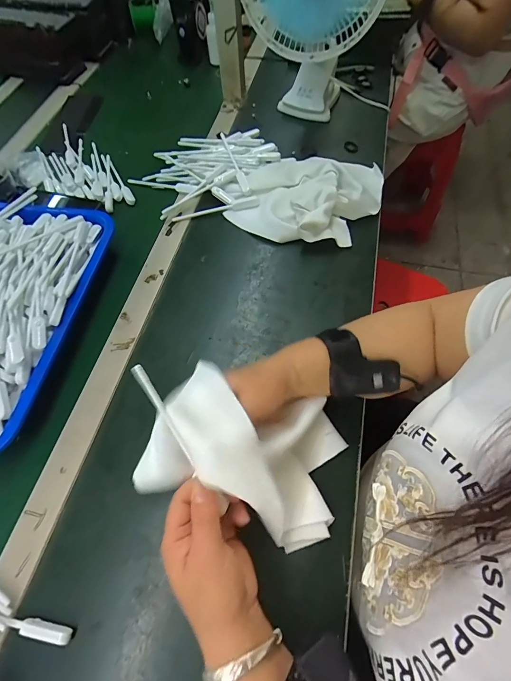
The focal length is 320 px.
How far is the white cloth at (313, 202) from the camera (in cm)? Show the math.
Opposite edges: (240, 204), (377, 213)
True span: about 21.9 cm
Span in the image = sqrt((377 - 240)^2 + (213 - 204)^2) = 137 px
Distance from the camera = focal length * true span / span in the image = 320 * 21.9 / 137 = 51.2 cm
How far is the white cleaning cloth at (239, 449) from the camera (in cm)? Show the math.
Opposite edges: (134, 377), (346, 444)
True span: about 20.7 cm
Span in the image = sqrt((346 - 134)^2 + (444 - 377)^2) = 222 px
Distance from the camera = focal length * true span / span in the image = 320 * 20.7 / 222 = 29.8 cm
